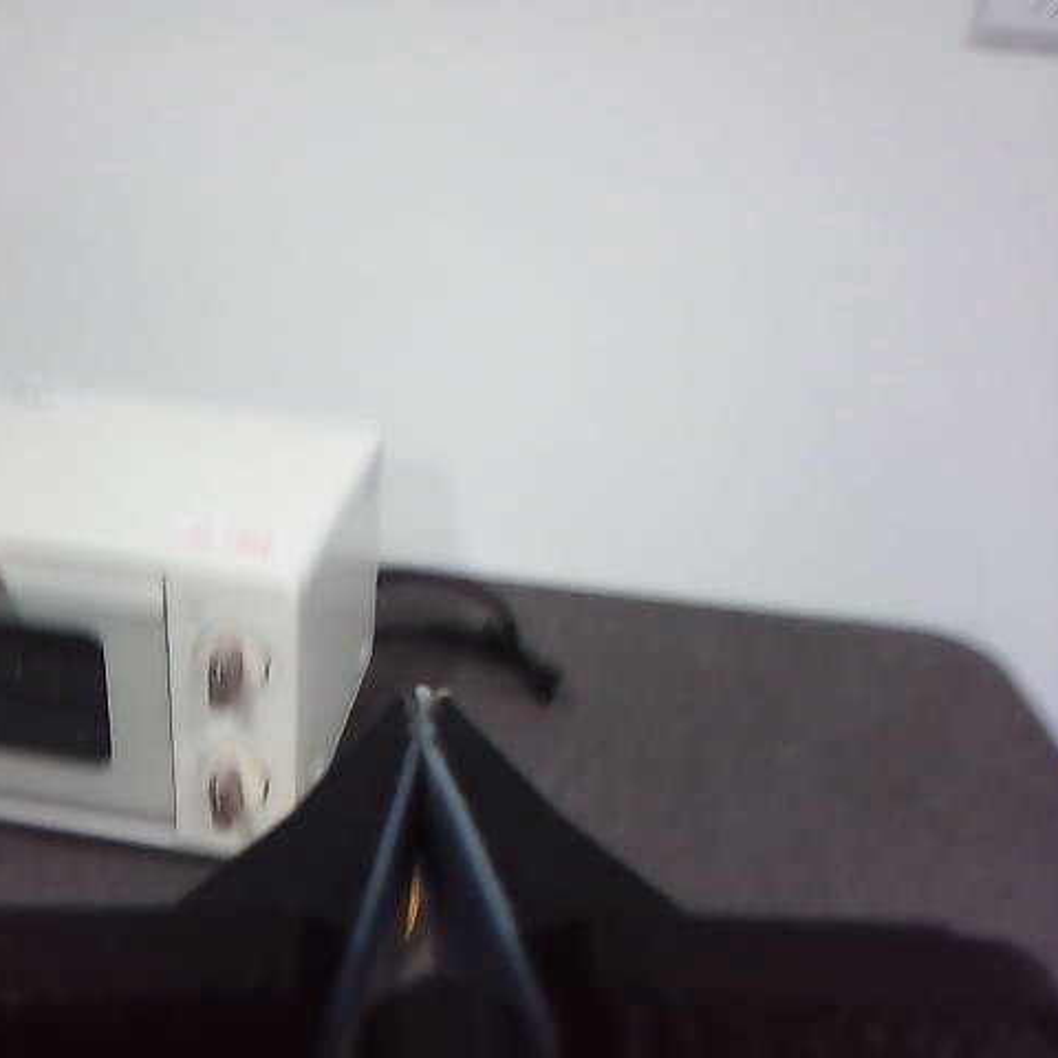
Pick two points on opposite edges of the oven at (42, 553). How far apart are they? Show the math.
True size ~ 25.3 cm
Edges: (12, 822), (60, 397)
Size in the image = sqrt((60 - 12)**2 + (822 - 397)**2) = 428 px
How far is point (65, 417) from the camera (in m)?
0.606
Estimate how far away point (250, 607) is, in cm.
46.1
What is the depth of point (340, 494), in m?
0.544
